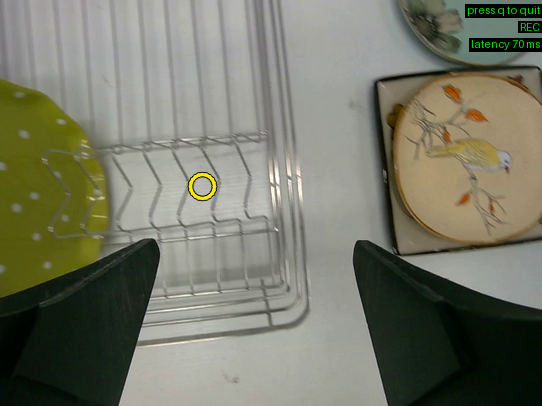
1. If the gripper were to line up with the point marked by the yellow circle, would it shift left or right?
left
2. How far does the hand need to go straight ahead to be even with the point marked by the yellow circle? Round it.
roughly 0.18 m
